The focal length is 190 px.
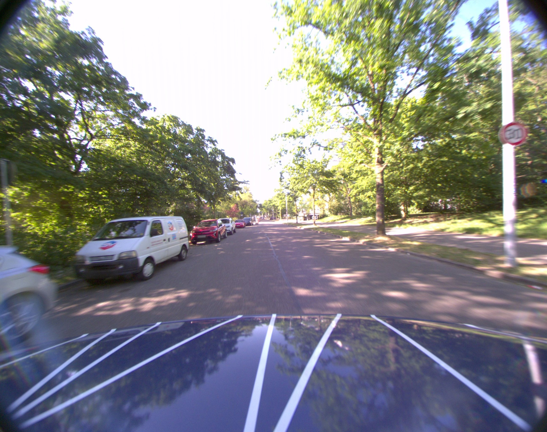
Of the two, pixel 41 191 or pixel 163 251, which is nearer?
pixel 163 251

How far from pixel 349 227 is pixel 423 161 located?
344 inches

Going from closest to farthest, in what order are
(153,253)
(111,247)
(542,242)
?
(111,247) → (153,253) → (542,242)

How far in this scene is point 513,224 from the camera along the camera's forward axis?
10490 millimetres

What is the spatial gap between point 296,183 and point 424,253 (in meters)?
15.8

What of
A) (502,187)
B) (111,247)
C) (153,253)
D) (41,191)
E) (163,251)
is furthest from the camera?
(502,187)

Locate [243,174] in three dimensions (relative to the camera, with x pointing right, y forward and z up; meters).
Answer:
(-4.74, 28.96, 6.59)

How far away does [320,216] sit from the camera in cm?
4514

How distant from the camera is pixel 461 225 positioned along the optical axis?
1255 centimetres

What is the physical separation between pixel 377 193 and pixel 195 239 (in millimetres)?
10858

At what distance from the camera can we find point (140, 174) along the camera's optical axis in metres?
8.09

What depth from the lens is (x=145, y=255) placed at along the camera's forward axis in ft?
17.0

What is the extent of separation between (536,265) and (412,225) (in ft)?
39.5

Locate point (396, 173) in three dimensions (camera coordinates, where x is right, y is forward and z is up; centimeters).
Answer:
(912, 1432, 333)

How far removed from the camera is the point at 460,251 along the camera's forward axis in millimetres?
7500

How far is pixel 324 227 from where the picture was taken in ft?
78.4

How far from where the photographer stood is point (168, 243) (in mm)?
6494

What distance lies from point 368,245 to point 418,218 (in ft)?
46.3

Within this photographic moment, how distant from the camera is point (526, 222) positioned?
10.4 m

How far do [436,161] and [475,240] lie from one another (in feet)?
23.9

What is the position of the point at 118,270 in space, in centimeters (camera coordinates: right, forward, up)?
(-366, 451, -123)

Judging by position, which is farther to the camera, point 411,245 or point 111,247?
point 411,245

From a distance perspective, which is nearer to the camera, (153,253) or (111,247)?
(111,247)
